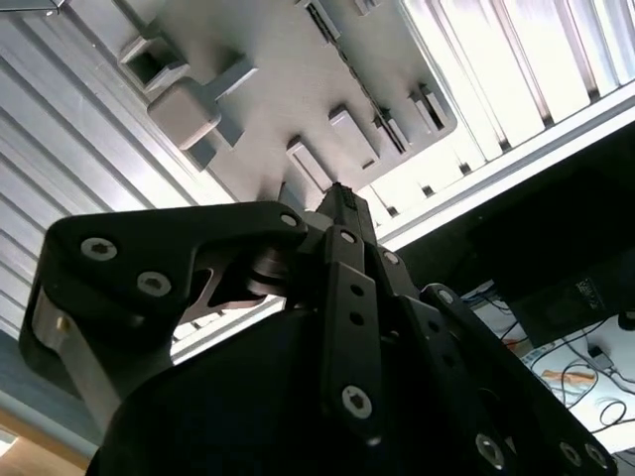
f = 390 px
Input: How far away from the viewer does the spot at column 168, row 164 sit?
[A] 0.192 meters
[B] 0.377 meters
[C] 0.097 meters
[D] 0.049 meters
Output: [B] 0.377 meters
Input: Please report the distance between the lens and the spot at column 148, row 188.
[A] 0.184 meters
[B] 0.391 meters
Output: [B] 0.391 meters
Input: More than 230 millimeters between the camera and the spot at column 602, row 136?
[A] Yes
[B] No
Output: [A] Yes
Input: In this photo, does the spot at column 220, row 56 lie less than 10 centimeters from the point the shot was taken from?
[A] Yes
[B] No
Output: [B] No
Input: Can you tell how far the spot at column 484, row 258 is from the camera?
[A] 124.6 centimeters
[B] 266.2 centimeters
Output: [A] 124.6 centimeters
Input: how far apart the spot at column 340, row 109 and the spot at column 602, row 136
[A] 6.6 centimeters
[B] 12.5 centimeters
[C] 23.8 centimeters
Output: [C] 23.8 centimeters
